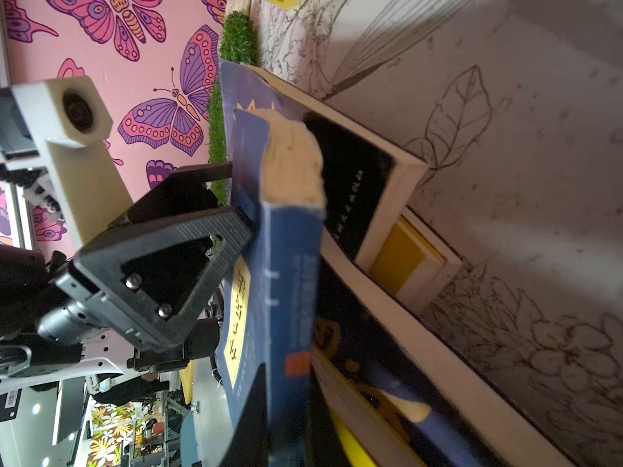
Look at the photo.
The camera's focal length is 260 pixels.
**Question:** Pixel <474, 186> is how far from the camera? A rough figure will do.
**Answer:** 5in

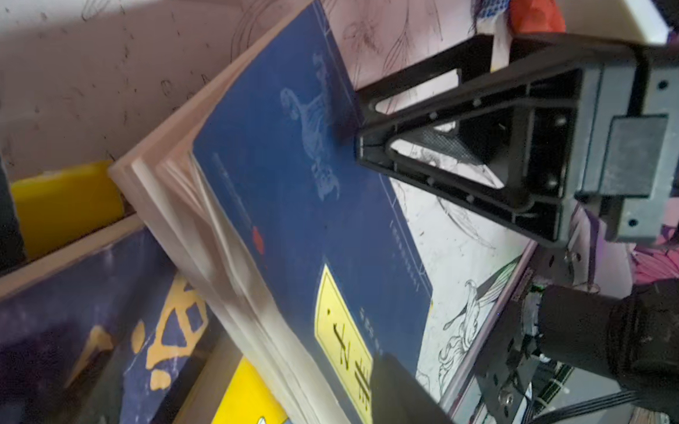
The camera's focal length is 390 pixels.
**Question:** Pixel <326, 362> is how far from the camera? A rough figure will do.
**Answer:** 6in

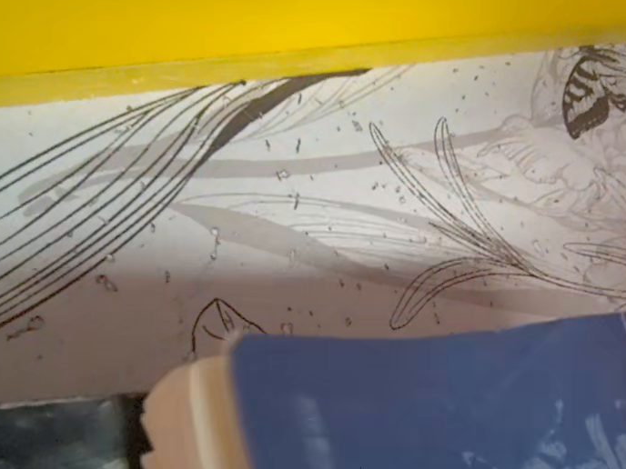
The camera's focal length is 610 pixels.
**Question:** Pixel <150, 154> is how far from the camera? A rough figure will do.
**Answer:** 8in

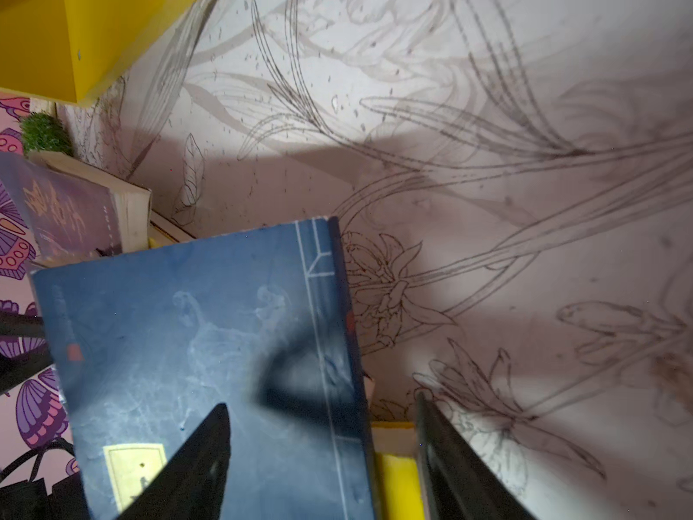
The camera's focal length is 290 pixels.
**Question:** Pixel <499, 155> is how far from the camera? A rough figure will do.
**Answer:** 4in

